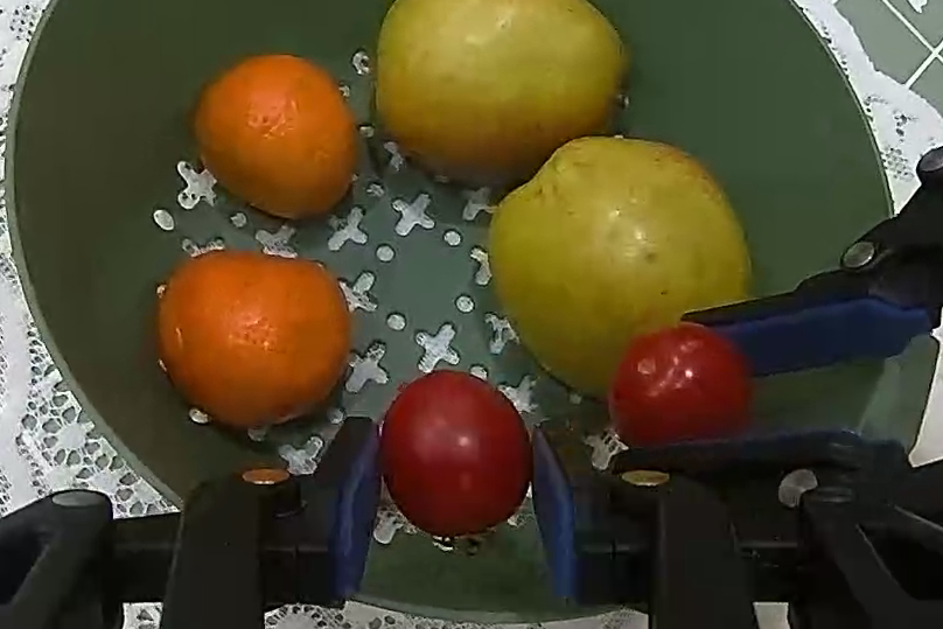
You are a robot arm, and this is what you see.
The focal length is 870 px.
<question>Estimate the small orange at (276, 134)'s real width, not how big it looks in the image.
A) 1.7 inches
B) 3.4 inches</question>
<answer>A</answer>
<question>camera to the yellow fruit at (620, 239) distance pls
A) 7.9 inches
B) 11.8 inches
C) 5.2 inches</question>
<answer>A</answer>
<question>Tell me the distance from the viewpoint to the small orange at (276, 134).
A) 8.3 inches
B) 4.8 inches
C) 2.8 inches</question>
<answer>A</answer>
